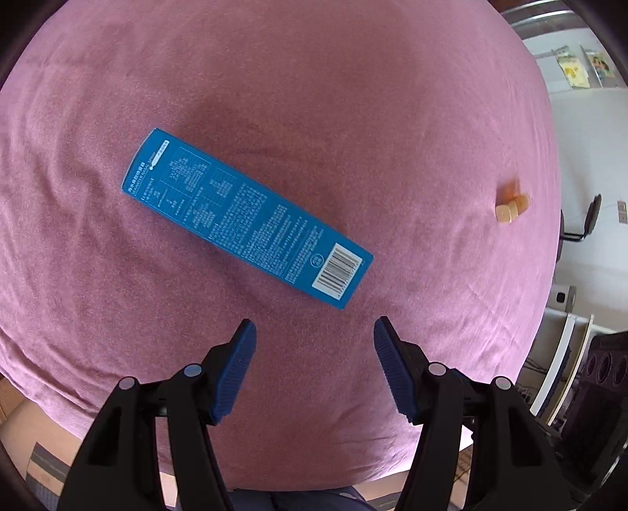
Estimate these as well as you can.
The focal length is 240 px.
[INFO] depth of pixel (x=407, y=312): 242 mm.
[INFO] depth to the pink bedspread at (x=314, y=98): 180 mm.
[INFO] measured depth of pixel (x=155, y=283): 156 mm.
